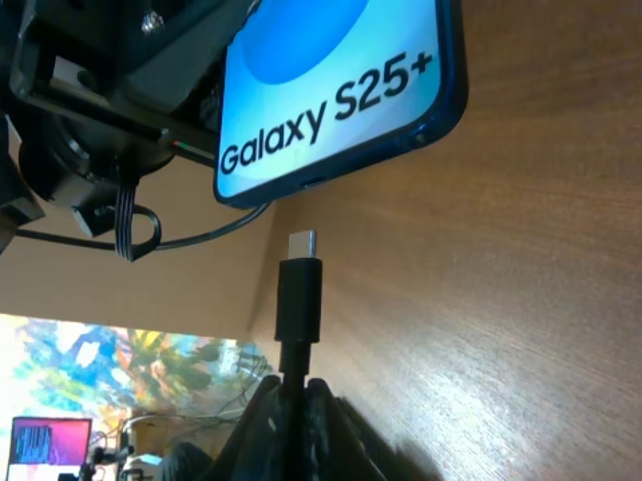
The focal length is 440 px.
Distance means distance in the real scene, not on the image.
From the point at column 305, row 397 to the point at column 331, row 373 it is 46 cm.
In this image, the depth of the point at column 557, row 287 is roughly 29 cm.
In this image, the depth of the point at column 331, row 373 is roughly 53 cm.
